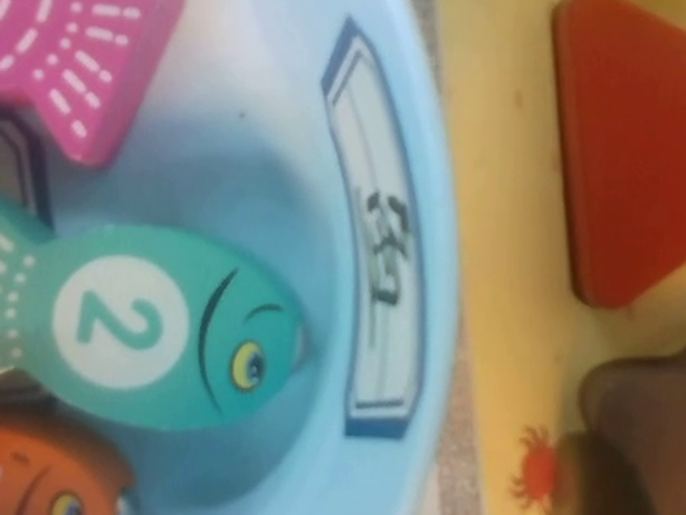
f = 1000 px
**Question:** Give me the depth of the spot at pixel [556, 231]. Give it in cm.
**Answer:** 11.9

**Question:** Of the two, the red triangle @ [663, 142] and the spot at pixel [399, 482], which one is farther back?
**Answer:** red triangle @ [663, 142]

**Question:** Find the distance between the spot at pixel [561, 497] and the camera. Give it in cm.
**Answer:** 12.1

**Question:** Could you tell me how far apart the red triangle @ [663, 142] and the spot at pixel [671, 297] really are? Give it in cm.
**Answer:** 1.9

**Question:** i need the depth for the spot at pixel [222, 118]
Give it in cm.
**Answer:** 12.2

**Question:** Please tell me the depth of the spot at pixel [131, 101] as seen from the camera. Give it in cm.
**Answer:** 11.8

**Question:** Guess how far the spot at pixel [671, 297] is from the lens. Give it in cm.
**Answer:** 11.9

